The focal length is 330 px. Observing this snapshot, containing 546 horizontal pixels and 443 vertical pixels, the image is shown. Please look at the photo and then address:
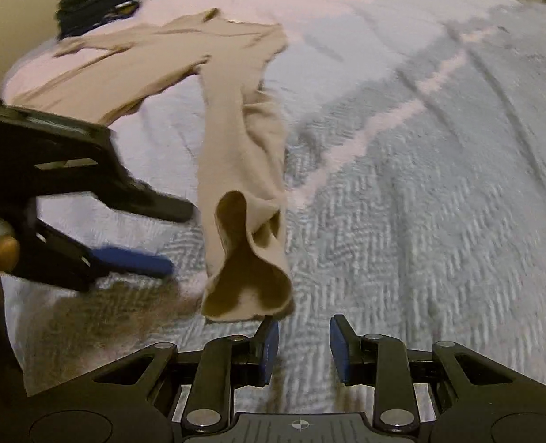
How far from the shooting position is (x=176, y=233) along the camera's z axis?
0.852 feet

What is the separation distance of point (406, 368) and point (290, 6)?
776mm

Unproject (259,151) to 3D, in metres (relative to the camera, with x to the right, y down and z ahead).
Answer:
(-0.013, -0.068, 0.308)

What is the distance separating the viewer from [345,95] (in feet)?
1.168

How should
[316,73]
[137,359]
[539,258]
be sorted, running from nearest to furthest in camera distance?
[137,359] < [539,258] < [316,73]

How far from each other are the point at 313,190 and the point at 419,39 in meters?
0.400

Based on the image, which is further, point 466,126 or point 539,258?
point 466,126

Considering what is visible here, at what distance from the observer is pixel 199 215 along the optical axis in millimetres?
265

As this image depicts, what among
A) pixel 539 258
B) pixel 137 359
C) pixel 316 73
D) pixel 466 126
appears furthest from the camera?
pixel 316 73

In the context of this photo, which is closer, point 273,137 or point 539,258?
point 539,258

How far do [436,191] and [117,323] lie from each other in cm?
28.4

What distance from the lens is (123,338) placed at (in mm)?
213

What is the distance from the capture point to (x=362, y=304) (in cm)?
20.2

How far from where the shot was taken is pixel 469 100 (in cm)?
31.7

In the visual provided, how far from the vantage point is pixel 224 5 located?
28.30 inches

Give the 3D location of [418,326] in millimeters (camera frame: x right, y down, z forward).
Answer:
(93, 68, 184)

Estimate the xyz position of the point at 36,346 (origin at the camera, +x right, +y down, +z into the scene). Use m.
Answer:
(-0.222, 0.109, 0.221)

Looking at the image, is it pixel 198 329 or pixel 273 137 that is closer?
pixel 198 329

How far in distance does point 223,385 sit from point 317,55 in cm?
47.9

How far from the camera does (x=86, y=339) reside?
0.711 feet

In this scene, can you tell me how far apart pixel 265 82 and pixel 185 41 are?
11.44 inches

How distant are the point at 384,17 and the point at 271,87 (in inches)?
13.97

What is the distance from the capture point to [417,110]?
321mm
